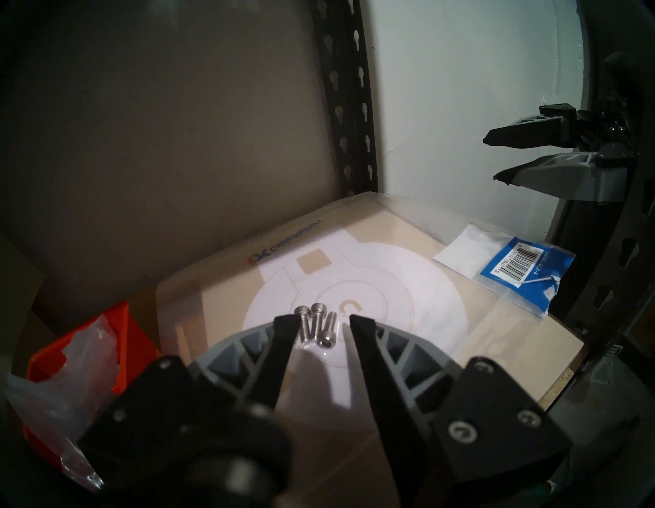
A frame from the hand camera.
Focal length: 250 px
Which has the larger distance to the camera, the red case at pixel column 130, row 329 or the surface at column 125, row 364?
red case at pixel column 130, row 329

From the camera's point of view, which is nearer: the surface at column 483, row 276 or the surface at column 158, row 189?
surface at column 483, row 276

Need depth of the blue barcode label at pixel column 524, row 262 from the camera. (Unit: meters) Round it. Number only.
0.14

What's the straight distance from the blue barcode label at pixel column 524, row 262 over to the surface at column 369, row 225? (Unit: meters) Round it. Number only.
0.12

